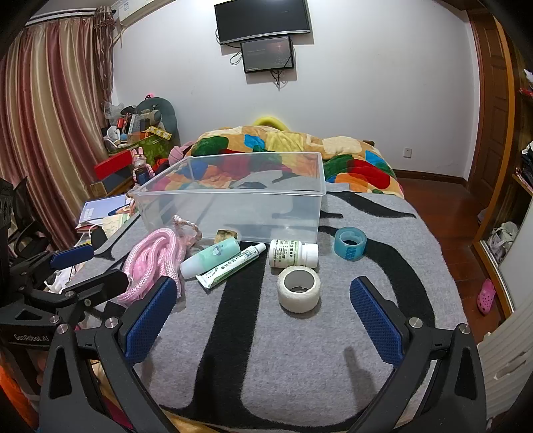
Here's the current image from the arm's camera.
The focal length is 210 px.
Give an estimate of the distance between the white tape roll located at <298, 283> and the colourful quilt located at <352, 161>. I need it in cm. 63.9
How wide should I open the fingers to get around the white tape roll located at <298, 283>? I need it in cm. 3.5
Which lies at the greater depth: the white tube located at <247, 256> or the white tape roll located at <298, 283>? white tube
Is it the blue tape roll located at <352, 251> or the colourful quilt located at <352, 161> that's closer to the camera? blue tape roll
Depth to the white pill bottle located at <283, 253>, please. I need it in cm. 20.1
